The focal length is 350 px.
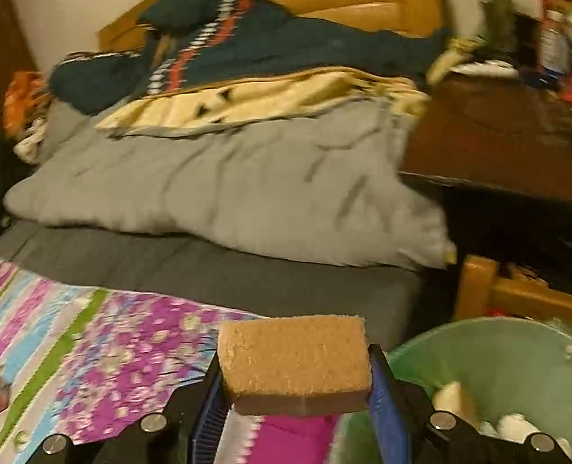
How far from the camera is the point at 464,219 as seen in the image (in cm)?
45.3

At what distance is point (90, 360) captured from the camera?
410 millimetres

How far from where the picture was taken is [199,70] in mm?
739

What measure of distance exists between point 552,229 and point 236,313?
507 mm

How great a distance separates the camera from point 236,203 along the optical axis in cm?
48.6

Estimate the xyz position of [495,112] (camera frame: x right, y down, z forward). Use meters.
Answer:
(0.332, -0.204, 0.462)

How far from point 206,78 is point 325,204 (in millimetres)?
502

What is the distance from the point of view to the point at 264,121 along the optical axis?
2.157 feet

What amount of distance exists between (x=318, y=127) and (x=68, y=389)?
22.44 inches

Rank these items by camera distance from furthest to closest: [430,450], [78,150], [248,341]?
[78,150] → [248,341] → [430,450]

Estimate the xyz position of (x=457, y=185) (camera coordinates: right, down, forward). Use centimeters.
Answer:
(18.6, -5.5, 34.2)

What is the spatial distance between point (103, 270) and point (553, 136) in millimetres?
791

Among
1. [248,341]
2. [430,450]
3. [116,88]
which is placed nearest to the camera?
[430,450]

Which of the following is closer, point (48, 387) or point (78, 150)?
point (48, 387)

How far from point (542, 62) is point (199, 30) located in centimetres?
93.2

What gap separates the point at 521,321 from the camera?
23.7cm

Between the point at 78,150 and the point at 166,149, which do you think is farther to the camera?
the point at 78,150

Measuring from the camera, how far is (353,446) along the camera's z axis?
21.9 cm

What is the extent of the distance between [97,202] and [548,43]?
106.1 centimetres

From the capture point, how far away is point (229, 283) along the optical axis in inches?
18.12

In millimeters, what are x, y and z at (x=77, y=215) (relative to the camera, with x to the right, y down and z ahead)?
(-494, -53, 713)

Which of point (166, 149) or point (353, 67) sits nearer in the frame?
point (353, 67)

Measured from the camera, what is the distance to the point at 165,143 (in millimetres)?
740
